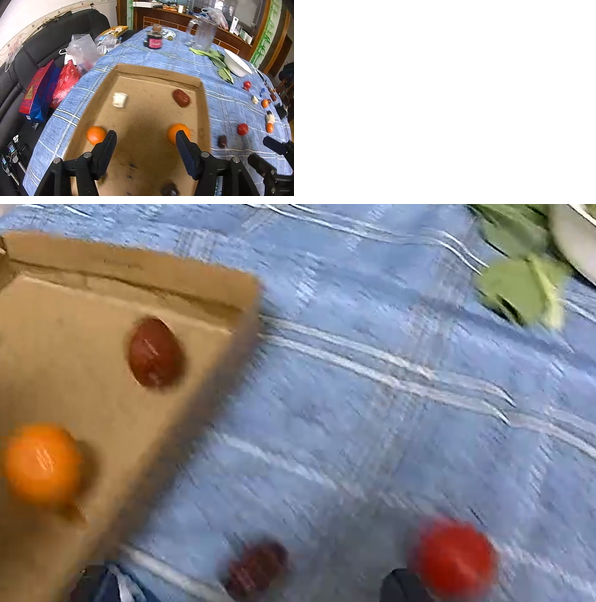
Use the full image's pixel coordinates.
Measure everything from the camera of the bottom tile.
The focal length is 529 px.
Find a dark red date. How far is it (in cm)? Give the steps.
Position in the image: (255, 571)
Edge pixels: (230, 595), (280, 545)
Apparent size = √((280 - 230)² + (595 - 545)²) = 71 px
Physical size ≈ 2.7 cm
Depth = focal length × physical size / apparent size = 529 × 2.7 / 71 = 20.1 cm
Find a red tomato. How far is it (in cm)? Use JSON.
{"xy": [455, 558], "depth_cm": 18.2}
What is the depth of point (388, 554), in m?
0.206
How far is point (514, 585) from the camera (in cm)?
19.2
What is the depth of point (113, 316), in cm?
30.5
